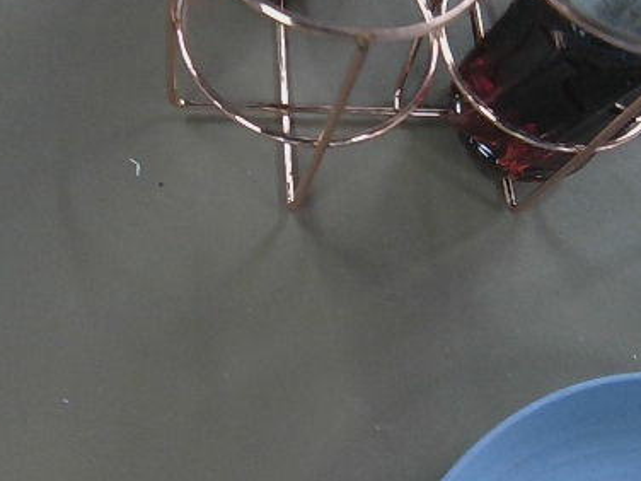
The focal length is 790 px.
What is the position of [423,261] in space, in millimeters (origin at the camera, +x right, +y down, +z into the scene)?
(39, 8, 302)

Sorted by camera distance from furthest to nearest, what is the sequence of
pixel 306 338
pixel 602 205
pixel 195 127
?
pixel 602 205
pixel 195 127
pixel 306 338

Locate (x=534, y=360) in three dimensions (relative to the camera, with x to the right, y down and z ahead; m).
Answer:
(0.080, 0.045, 0.298)

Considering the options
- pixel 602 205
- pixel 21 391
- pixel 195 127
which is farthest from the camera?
pixel 602 205

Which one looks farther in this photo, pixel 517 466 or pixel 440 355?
pixel 440 355

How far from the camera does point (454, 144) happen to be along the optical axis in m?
0.32

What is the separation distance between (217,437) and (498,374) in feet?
0.34

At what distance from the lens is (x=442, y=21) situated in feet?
0.65

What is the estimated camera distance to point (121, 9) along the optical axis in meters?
0.32

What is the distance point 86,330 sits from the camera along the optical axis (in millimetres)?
270

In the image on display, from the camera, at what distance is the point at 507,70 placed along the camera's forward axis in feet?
0.87

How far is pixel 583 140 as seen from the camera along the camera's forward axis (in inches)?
10.73

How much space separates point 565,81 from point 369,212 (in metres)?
0.09

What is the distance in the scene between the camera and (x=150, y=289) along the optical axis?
0.28 m

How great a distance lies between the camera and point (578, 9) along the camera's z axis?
0.22 metres

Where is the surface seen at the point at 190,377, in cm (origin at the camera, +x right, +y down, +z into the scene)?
(-4.4, 4.7, 27.1)

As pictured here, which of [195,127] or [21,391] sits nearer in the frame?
[21,391]

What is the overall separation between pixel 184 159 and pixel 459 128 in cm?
10.7

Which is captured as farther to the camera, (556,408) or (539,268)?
(539,268)

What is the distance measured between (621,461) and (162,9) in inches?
9.67

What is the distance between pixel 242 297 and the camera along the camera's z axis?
28.4 cm

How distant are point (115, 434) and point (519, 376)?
0.477ft

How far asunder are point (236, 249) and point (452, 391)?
0.09 meters
